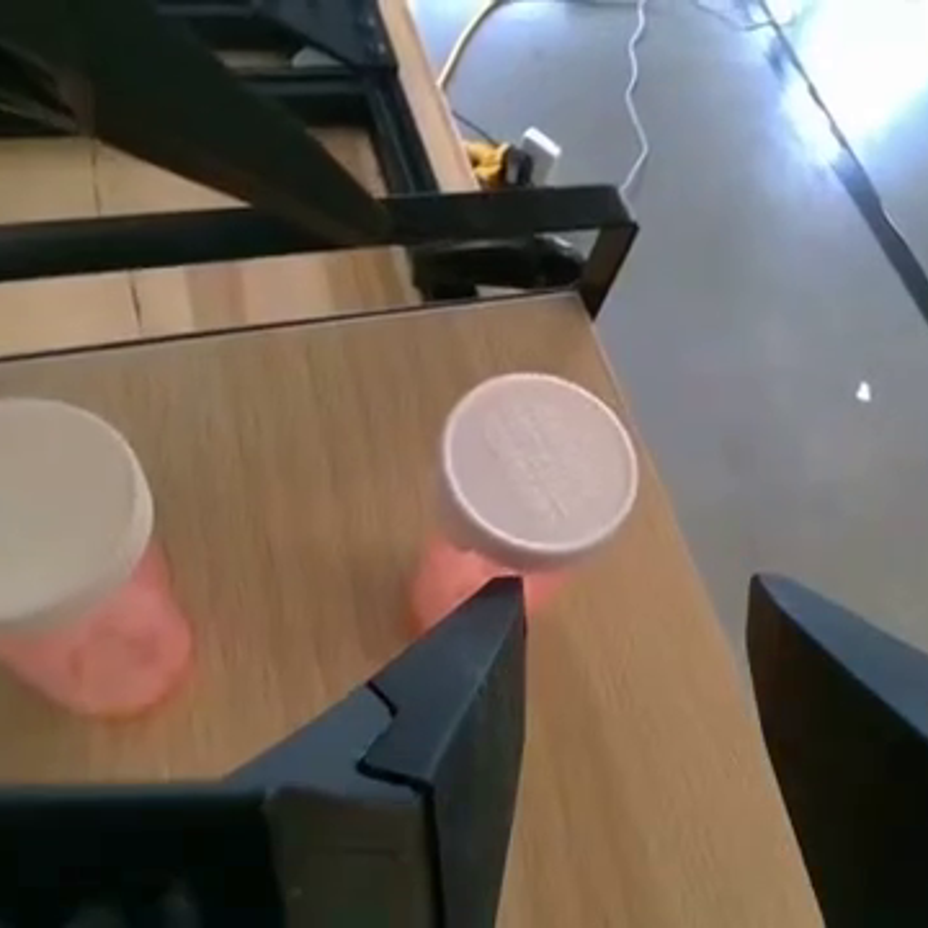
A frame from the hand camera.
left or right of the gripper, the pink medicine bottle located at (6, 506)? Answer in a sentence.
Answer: To center on the pink medicine bottle located at (6, 506), the arm must translate left.
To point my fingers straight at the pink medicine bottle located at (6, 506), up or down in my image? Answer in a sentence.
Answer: In image space, the end effector points at the pink medicine bottle located at (6, 506) after moving up.
